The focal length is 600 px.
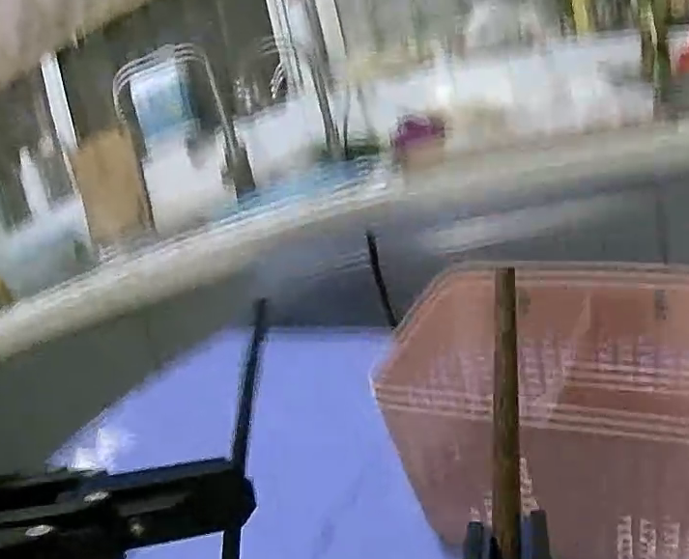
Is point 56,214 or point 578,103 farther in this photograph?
point 56,214

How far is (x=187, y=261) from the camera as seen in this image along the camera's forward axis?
0.837 metres

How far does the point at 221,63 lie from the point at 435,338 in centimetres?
123.9

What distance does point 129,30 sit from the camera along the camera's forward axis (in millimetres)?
1373

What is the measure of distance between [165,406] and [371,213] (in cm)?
34.8

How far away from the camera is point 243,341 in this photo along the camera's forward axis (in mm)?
727

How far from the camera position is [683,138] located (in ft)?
2.183

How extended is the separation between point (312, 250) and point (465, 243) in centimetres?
20.3

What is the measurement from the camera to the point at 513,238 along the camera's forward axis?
73.9cm

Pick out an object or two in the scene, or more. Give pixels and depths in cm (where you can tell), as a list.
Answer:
- black chopstick (244,401)
- pink basket (597,430): 20.7 cm

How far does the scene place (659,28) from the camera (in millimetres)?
1040

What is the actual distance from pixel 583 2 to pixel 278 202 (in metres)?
0.776

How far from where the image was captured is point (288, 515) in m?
0.371

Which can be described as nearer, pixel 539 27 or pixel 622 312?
pixel 622 312

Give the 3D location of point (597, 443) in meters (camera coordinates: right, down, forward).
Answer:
(0.098, 0.063, 0.211)

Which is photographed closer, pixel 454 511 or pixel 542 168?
pixel 454 511

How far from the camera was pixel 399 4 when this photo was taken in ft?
4.409

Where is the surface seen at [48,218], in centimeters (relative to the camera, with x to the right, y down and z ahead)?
(-81.7, -19.6, 148.4)
